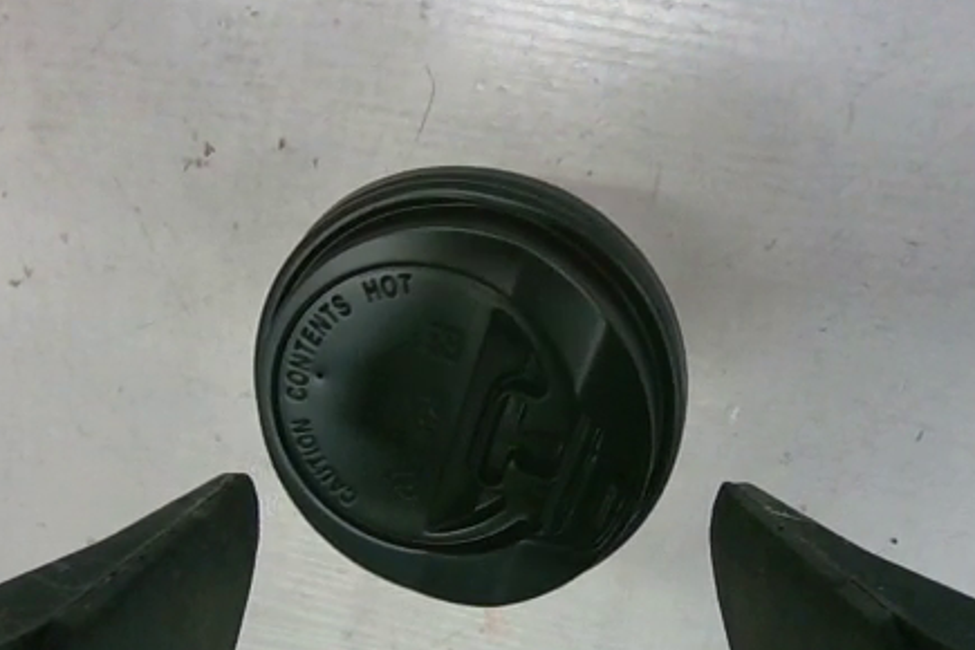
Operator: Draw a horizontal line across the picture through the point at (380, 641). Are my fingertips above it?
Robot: yes
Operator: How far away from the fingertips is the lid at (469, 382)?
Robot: 23mm
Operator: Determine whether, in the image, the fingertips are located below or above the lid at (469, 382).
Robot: below
